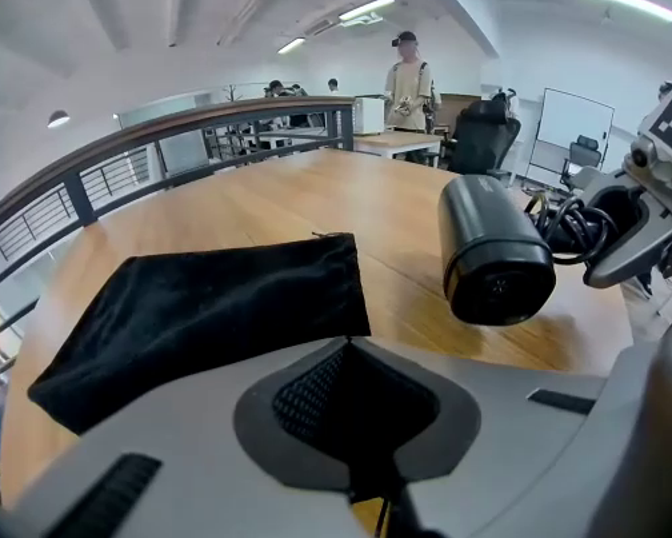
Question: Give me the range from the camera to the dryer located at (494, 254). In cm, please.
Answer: 8.8 centimeters

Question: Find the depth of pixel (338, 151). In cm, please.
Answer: 74.5 centimeters

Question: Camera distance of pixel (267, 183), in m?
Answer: 0.466 meters

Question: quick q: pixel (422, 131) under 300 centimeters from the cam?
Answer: yep

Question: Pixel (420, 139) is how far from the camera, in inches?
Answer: 47.8 inches

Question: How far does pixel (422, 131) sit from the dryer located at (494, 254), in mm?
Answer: 2063 millimeters

